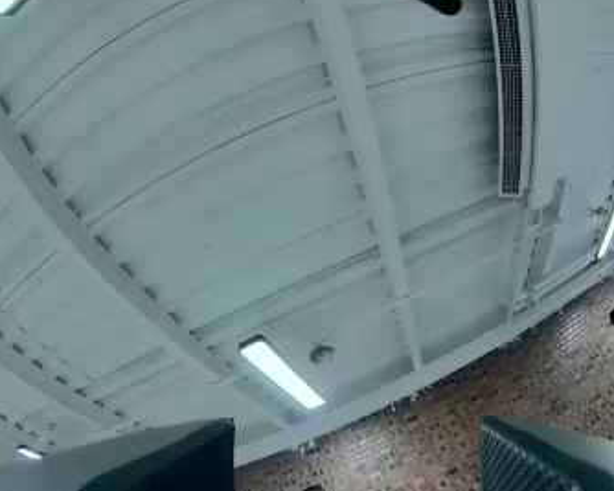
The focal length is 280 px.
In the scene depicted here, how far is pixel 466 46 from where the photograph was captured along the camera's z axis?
1.35m

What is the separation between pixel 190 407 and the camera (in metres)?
2.42

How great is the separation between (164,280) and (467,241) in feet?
7.68

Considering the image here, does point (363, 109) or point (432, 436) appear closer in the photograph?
point (363, 109)

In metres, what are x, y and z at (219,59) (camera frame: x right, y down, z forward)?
(-0.433, -0.891, 1.242)

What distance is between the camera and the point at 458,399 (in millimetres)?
2235

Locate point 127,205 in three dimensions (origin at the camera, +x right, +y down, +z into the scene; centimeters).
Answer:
(-99.4, -24.5, 146.8)

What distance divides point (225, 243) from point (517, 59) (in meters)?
2.01

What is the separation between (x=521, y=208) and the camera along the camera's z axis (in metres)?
2.00

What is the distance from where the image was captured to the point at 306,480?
2.14 meters

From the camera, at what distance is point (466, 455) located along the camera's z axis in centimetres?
179.1

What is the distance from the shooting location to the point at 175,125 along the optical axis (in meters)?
1.34

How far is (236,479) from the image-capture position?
7.768ft

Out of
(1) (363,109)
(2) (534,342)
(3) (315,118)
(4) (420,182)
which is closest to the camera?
(1) (363,109)

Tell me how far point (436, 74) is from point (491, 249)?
1643mm

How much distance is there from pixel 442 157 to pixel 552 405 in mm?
2583

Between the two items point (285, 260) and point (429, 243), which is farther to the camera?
point (429, 243)

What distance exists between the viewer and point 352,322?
2172 mm

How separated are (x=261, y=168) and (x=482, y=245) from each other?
1.97 m

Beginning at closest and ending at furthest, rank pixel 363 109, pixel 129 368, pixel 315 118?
pixel 363 109 → pixel 315 118 → pixel 129 368

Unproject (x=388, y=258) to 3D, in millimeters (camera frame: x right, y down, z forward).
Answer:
(553, 80, 1833)

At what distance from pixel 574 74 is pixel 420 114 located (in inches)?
44.01

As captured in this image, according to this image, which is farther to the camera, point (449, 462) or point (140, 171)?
point (449, 462)
